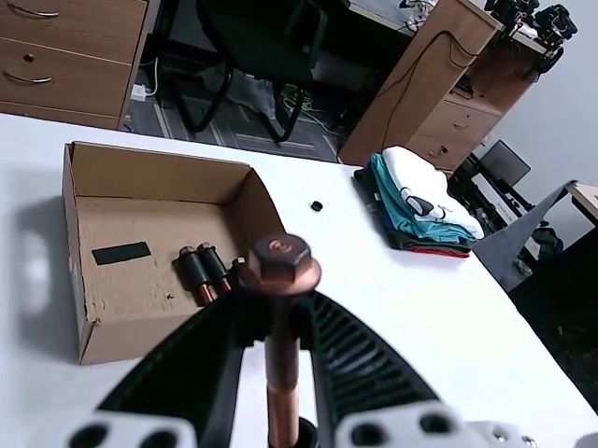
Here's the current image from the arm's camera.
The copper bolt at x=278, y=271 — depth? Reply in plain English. Roughly 10.9 cm from the viewpoint.
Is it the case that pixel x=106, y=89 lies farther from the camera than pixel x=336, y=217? Yes
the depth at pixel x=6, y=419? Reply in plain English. It's about 27.7 cm away.
